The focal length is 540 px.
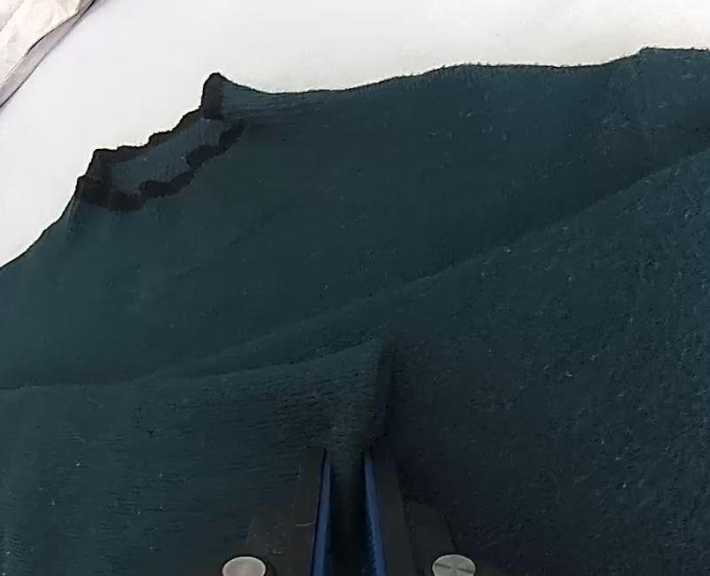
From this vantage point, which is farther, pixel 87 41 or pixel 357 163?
pixel 87 41

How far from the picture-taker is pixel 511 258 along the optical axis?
0.135m

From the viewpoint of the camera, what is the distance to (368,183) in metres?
0.181

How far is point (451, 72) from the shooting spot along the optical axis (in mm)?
174

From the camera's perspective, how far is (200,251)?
207 mm

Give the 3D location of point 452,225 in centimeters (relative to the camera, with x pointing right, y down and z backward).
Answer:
(2.8, -1.8, -15.7)

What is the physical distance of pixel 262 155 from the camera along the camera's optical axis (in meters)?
0.209

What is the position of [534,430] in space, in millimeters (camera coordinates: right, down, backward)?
(41, 32, -115)

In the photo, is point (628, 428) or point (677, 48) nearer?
point (628, 428)

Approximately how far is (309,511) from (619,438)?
66 millimetres

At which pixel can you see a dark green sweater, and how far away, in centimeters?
(671, 373), 10.2 centimeters

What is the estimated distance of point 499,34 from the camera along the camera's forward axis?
177 millimetres

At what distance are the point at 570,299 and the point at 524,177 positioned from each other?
0.143 ft

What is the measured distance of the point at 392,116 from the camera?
18.5 cm

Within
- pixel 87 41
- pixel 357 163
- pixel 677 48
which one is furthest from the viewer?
pixel 87 41

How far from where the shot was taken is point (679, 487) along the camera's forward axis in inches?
3.65

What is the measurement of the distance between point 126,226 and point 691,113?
0.732 feet

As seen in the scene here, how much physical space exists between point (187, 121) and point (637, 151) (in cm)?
19.2
